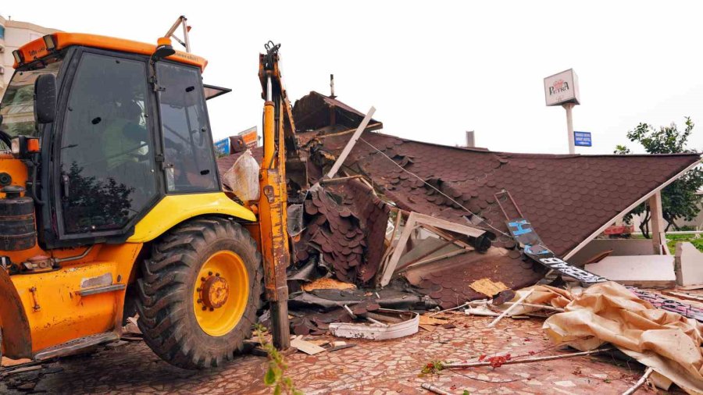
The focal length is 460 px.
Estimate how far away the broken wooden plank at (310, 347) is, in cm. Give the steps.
Opposite edges: (292, 338), (323, 351)
Actual size ≈ 36.1 cm
Size in pixels = √((323 - 292)² + (351 - 338)²) = 34 px
Depth = focal length × actual size / size in pixels = 460 × 36.1 / 34 = 488.4 cm
